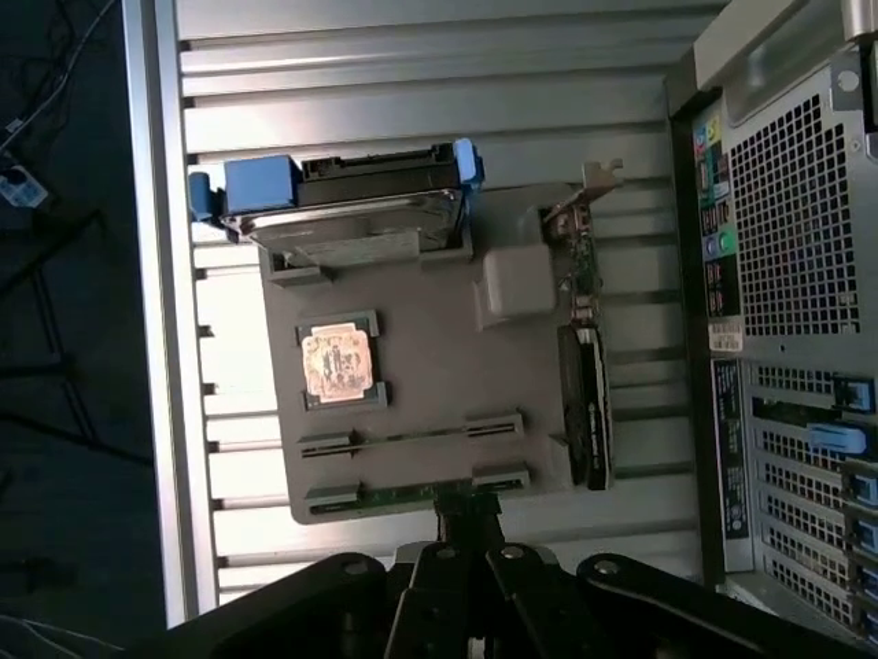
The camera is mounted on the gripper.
* **the square silver processor chip at pixel (x=336, y=356) physical width:** 4.4 centimetres.
* **range to the square silver processor chip at pixel (x=336, y=356):** 35.0 centimetres.
